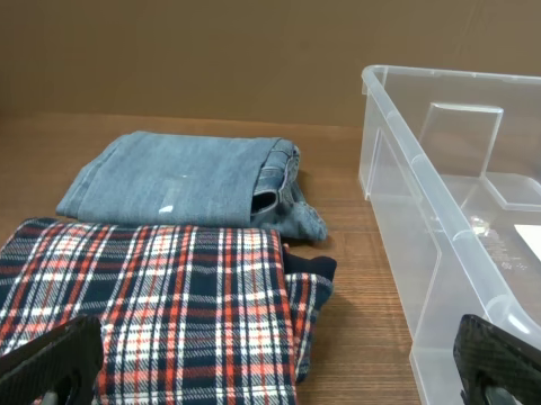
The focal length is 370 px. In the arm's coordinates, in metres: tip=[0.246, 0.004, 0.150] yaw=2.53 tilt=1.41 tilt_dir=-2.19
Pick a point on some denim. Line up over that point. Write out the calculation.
Denim: at (161, 179)
Where the gripper would land: below the picture
Gap right in the picture ≈ -0.113 m
Gap up in the picture ≈ 0.258 m
Picture right, in the arm's axes = (cos(yaw), sin(yaw)) = (cos(2.53), sin(2.53)) = (-0.819, 0.574)
Picture up, in the arm's axes = (-sin(yaw), cos(yaw)) = (-0.574, -0.819)
Move = gap right · picture right + gap up · picture up = -0.113 · (-0.819, 0.574) + 0.258 · (-0.574, -0.819) = (-0.056, -0.276) m
Goal = tip + move = (0.246, 0.004) + (-0.056, -0.276) = (0.190, -0.272) m
Distance to move = √((-0.056)² + (-0.276)²) = 0.282 m
Lined up before moving (within 0.02 m)? 0.282 ≥ 0.02, so no
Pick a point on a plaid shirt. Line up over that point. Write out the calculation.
Plaid shirt: at (182, 286)
Where the gripper would land: below the picture
Gap right in the picture ≈ -0.062 m
Gap up in the picture ≈ 0.116 m
Picture right, in the arm's axes = (cos(yaw), sin(yaw)) = (cos(2.53), sin(2.53)) = (-0.819, 0.574)
Picture up, in the arm's axes = (-sin(yaw), cos(yaw)) = (-0.574, -0.819)
Move = gap right · picture right + gap up · picture up = -0.062 · (-0.819, 0.574) + 0.116 · (-0.574, -0.819) = (-0.016, -0.131) m
Goal = tip + move = (0.246, 0.004) + (-0.016, -0.131) = (0.230, -0.127) m
Distance to move = √((-0.016)² + (-0.131)²) = 0.132 m
Lined up before moving (within 0.02 m)? 0.132 ≥ 0.02, so no
